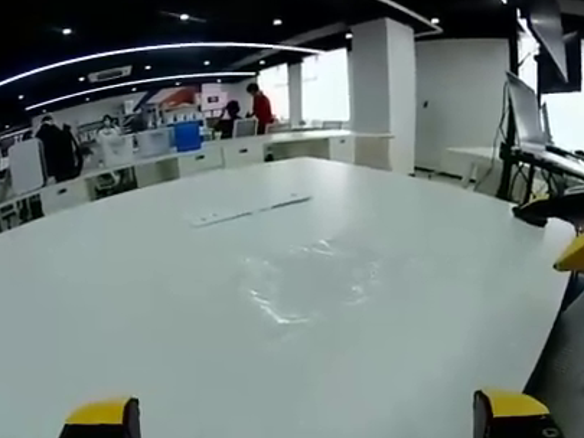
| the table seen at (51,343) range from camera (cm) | 26.2 |
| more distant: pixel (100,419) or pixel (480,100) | pixel (480,100) |
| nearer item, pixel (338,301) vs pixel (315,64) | pixel (338,301) |
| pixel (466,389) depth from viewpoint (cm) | 19.4 |
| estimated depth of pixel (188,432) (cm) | 17.7 |
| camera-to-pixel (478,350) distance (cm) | 23.5 |
